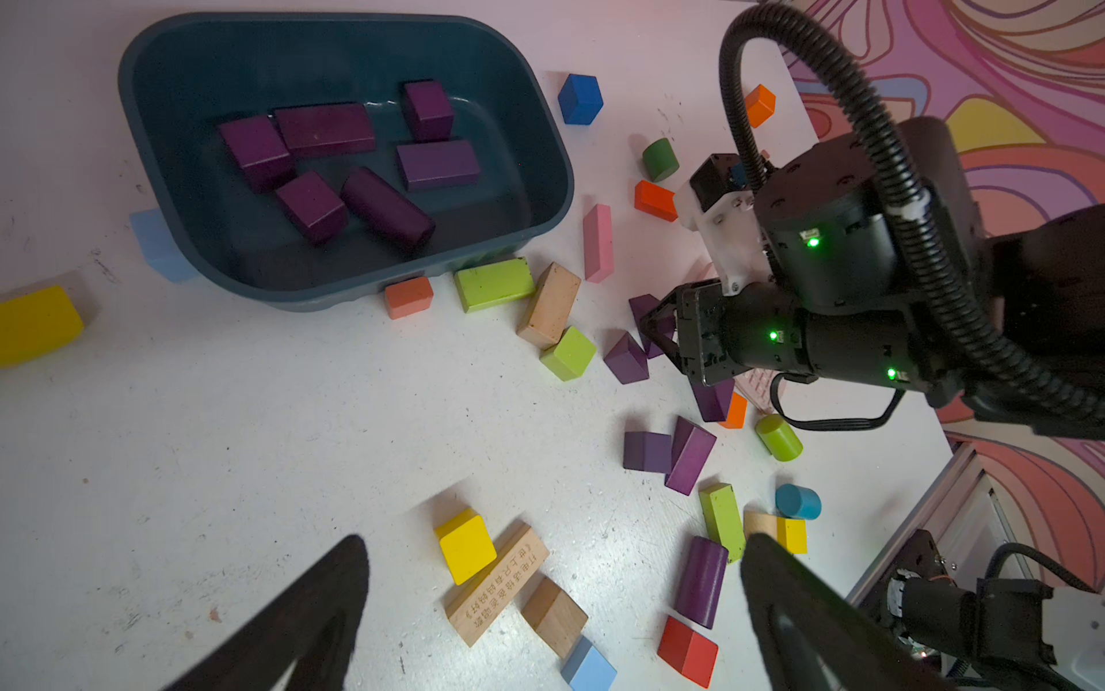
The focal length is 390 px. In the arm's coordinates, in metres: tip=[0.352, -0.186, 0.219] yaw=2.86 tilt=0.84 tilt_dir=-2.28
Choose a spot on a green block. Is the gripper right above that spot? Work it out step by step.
Green block: pixel (492, 284)
Spot straight below the gripper: (435, 492)
Error right in the picture ≈ 0.031 m
Error up in the picture ≈ 0.145 m
Picture right, in the arm's axes = (cos(yaw), sin(yaw)) = (cos(2.86), sin(2.86)) = (-0.961, 0.278)
Picture up, in the arm's axes = (-sin(yaw), cos(yaw)) = (-0.278, -0.961)
Move = error right × picture right + error up × picture up = 0.031 × (-0.961, 0.278) + 0.145 × (-0.278, -0.961) = (-0.070, -0.131) m
Target = tip + move = (0.352, -0.186) + (-0.070, -0.131) = (0.282, -0.317) m
Length of the move = √((-0.070)² + (-0.131)²) = 0.149 m
Lined up (within 0.02 m)? 0.149 ≥ 0.02, so no
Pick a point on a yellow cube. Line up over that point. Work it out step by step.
Yellow cube: pixel (466, 543)
Spot straight below the gripper: (435, 492)
Error right in the picture ≈ 0.018 m
Error up in the picture ≈ -0.027 m
Picture right, in the arm's axes = (cos(yaw), sin(yaw)) = (cos(2.86), sin(2.86)) = (-0.961, 0.278)
Picture up, in the arm's axes = (-sin(yaw), cos(yaw)) = (-0.278, -0.961)
Move = error right × picture right + error up × picture up = 0.018 × (-0.961, 0.278) + (-0.027) × (-0.278, -0.961) = (-0.010, 0.031) m
Target = tip + move = (0.352, -0.186) + (-0.010, 0.031) = (0.342, -0.155) m
Length of the move = √((-0.010)² + 0.031²) = 0.033 m
Lined up already (within 0.02 m)? 0.033 ≥ 0.02, so no
